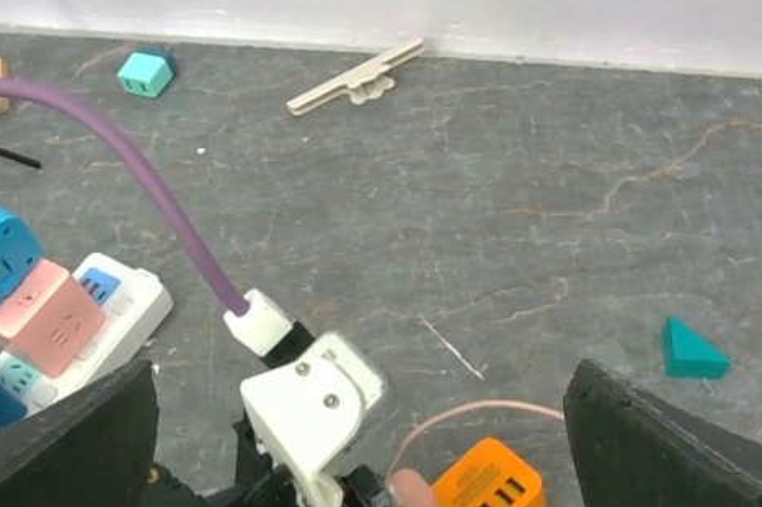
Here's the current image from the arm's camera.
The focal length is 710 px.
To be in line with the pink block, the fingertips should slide 216 mm to the left.
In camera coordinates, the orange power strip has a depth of 416 mm.
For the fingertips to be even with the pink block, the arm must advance 200 mm.
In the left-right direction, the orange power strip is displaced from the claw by 73 mm to the right.
